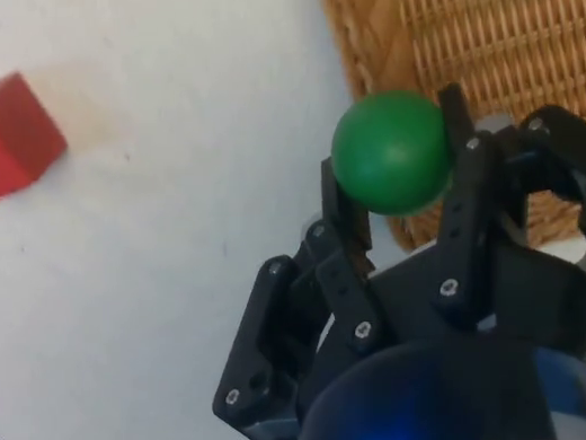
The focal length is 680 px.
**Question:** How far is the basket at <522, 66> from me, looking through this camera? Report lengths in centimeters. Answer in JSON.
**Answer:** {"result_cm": 35}

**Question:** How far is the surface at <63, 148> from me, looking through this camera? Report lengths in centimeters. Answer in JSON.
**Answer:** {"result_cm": 42}

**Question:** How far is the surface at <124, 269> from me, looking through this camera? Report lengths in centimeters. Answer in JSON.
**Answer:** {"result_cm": 48}

